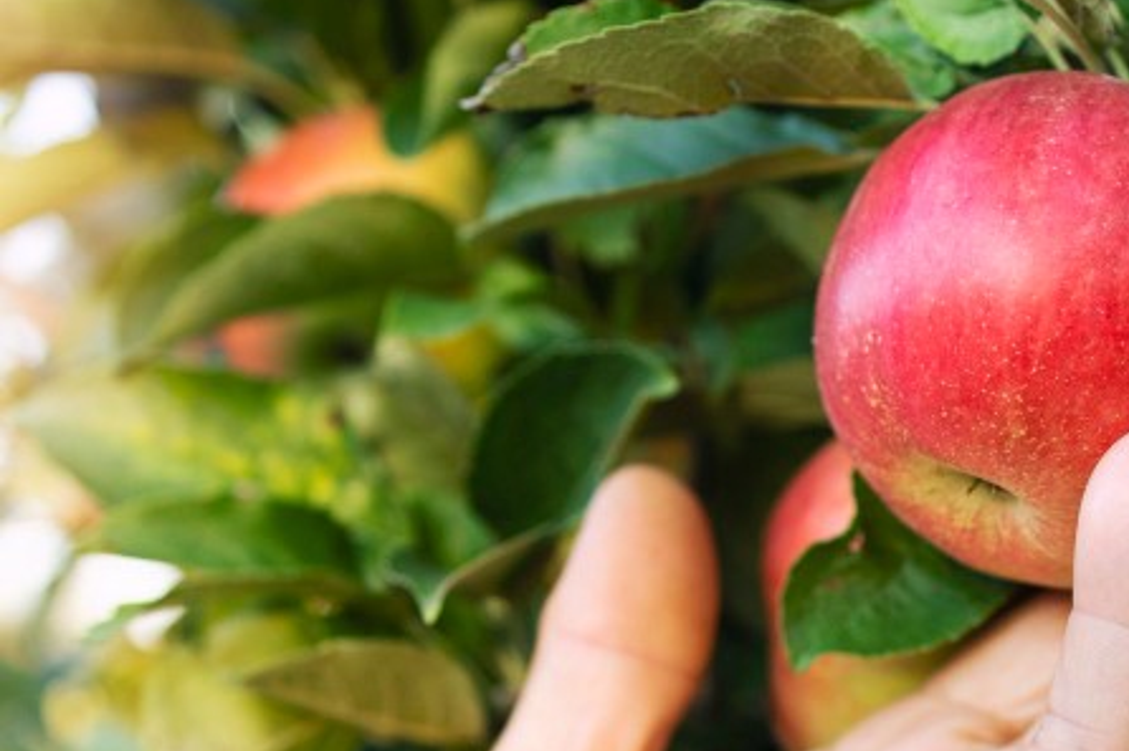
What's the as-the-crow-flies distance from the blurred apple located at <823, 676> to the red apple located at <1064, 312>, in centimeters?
12.2 cm.
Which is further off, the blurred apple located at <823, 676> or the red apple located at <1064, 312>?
The blurred apple.
